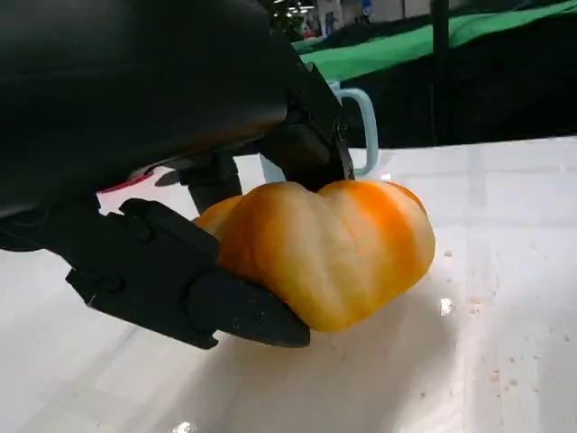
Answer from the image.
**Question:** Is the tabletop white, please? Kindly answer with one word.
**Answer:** Yes

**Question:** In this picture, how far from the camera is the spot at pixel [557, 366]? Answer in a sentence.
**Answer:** The camera sees the spot at pixel [557, 366] at a depth of 5.3 inches.

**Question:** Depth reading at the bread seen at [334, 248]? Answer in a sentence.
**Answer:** The bread seen at [334, 248] is at a depth of 4.7 inches.

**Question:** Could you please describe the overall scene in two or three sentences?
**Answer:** A black robotic gripper is holding a soft-looking, golden-orange and cream item over a shiny white surface. Behind it is a light blue object with a handle, and some crumbs are scattered on the surface to the right. Green and black material can be seen in the background.

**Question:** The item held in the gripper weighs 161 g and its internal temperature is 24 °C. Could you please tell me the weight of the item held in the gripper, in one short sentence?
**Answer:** The item held in the gripper weighs 161 g.

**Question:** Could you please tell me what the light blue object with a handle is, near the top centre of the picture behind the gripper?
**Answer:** A cup or mug.

